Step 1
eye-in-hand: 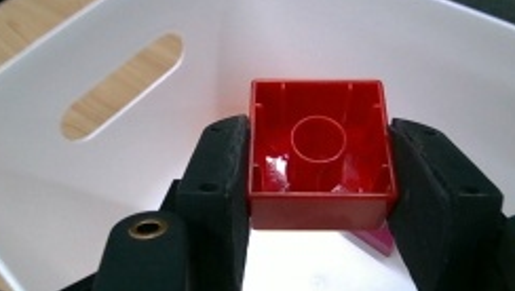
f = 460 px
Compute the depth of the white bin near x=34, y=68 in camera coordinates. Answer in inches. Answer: 8.3 inches
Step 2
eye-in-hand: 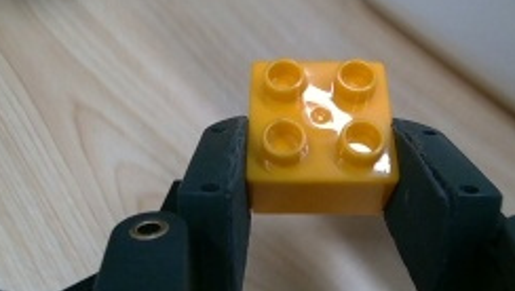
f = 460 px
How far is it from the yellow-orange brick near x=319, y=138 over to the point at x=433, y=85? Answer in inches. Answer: 3.6 inches
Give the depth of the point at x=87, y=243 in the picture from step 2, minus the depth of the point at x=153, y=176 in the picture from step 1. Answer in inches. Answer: -6.2 inches
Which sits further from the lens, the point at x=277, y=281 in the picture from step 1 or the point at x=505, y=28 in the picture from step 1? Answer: The point at x=277, y=281 in the picture from step 1
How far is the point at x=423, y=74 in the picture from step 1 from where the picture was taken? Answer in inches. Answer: 8.5 inches
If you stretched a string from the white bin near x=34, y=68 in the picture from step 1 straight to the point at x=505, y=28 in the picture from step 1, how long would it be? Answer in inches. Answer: 7.9 inches
